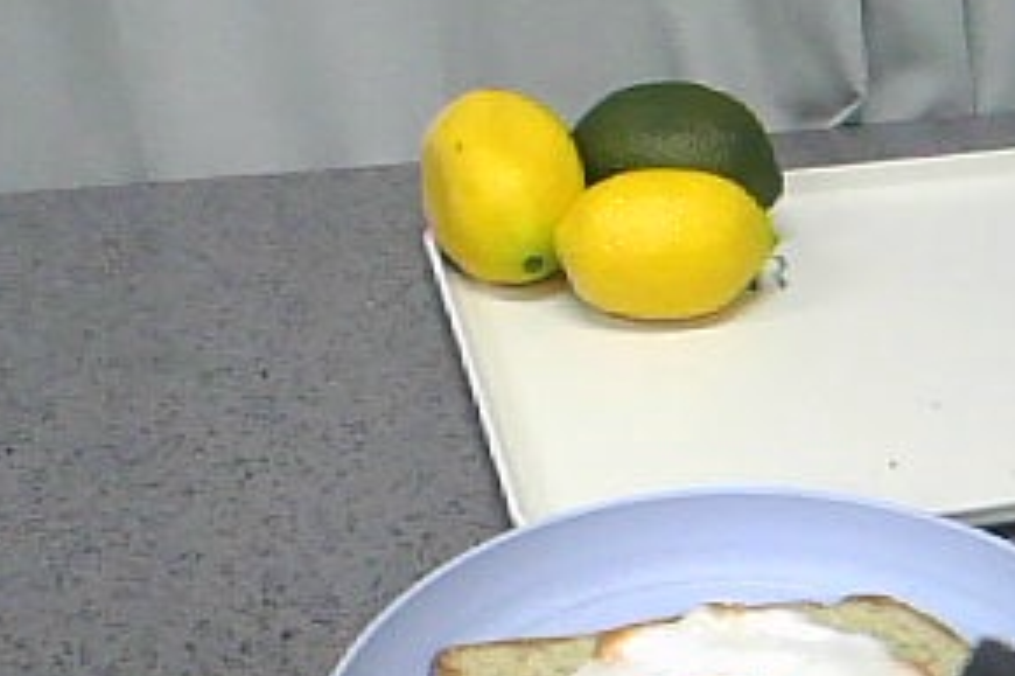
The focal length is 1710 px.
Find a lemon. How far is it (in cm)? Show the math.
Position in the image: (505, 176)
Endpoints: (502, 89), (502, 281)
Size in pixels = 281 − 89 = 192 px
True size ≈ 7.6 cm
Depth = focal length × true size ÷ size in pixels = 1710 × 7.6 ÷ 192 = 67.7 cm
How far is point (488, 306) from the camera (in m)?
0.669
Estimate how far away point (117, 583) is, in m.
0.523
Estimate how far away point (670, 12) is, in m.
0.796
